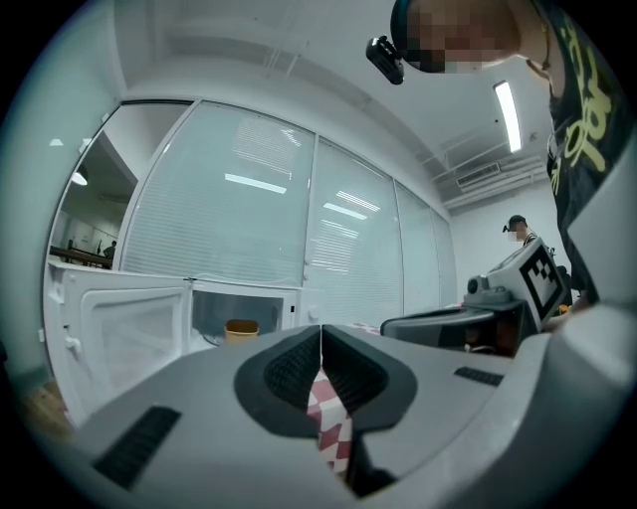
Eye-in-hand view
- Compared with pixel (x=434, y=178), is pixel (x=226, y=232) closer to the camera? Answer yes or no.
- yes
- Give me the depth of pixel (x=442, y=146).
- ~189.3 cm
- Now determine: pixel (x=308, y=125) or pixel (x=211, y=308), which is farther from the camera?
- pixel (x=308, y=125)
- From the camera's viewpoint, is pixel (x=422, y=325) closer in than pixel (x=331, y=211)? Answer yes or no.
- yes
